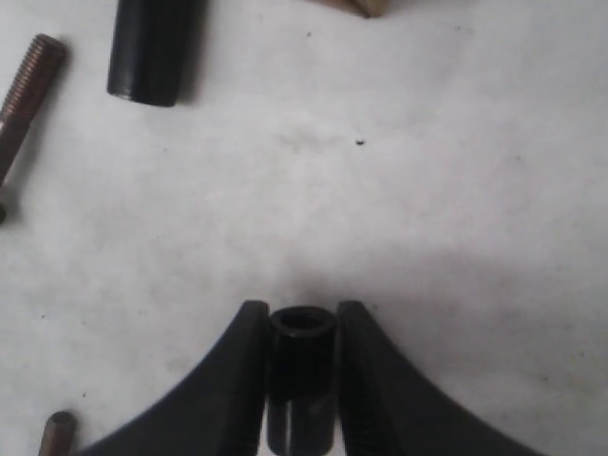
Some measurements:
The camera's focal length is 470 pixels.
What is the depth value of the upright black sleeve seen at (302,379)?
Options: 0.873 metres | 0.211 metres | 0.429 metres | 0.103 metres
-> 0.103 metres
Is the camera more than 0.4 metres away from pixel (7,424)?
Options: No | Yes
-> No
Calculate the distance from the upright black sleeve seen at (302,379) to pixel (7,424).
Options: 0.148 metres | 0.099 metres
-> 0.148 metres
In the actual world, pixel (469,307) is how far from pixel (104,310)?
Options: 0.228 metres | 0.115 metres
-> 0.115 metres
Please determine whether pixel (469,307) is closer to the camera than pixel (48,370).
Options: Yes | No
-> Yes
